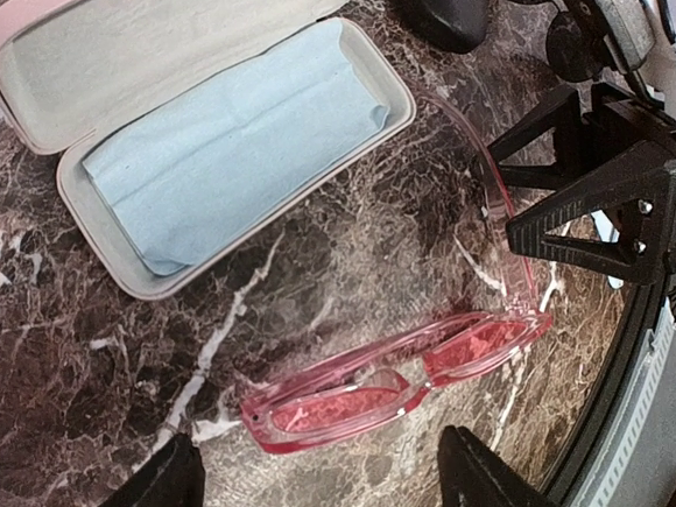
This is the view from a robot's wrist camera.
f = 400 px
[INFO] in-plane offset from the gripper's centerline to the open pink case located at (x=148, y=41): Left: 6 cm, up: 10 cm.
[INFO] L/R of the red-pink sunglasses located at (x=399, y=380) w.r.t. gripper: Right.
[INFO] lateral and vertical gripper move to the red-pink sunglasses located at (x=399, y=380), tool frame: Right: 4 cm, down: 5 cm.
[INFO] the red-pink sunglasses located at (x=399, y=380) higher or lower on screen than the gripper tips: Higher.
